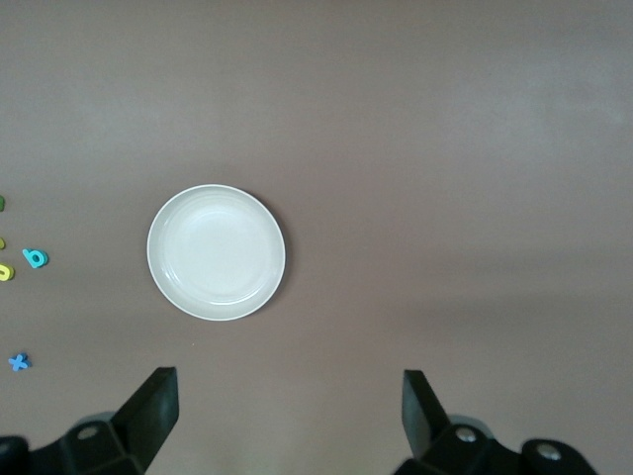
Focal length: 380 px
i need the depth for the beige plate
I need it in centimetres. The beige plate sits about 56.3 centimetres away.
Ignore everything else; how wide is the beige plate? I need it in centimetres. Looks like 20.0 centimetres.
